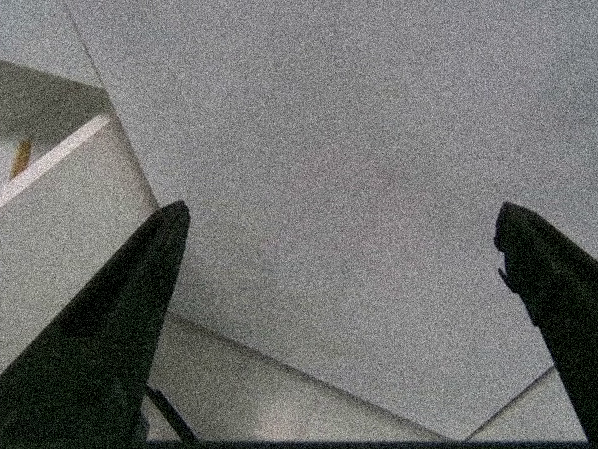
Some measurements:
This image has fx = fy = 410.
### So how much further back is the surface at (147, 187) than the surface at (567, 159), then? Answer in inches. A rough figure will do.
10

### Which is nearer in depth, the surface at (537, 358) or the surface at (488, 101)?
surface at (488, 101)

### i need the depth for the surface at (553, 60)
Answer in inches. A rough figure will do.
7

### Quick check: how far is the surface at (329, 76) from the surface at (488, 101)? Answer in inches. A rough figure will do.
3

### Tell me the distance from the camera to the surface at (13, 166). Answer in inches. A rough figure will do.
21

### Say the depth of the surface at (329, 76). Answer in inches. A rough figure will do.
9

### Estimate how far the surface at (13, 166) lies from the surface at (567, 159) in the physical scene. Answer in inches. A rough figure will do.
24

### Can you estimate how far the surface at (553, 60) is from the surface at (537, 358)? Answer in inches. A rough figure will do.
9

